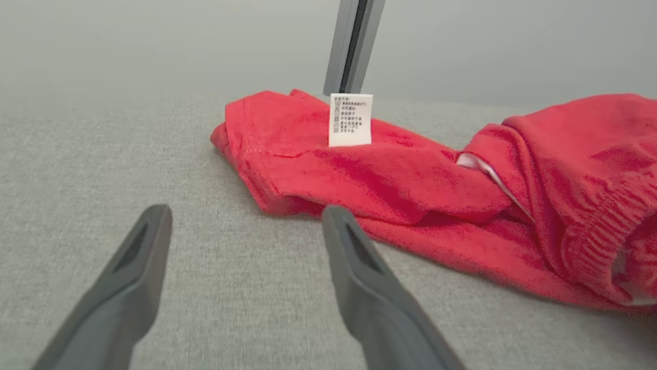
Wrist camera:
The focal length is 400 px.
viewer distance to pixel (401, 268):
21.1 centimetres
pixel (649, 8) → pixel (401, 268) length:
80.4 centimetres
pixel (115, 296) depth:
7.0 centimetres
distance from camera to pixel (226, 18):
59.2 centimetres
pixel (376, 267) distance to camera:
8.4 centimetres
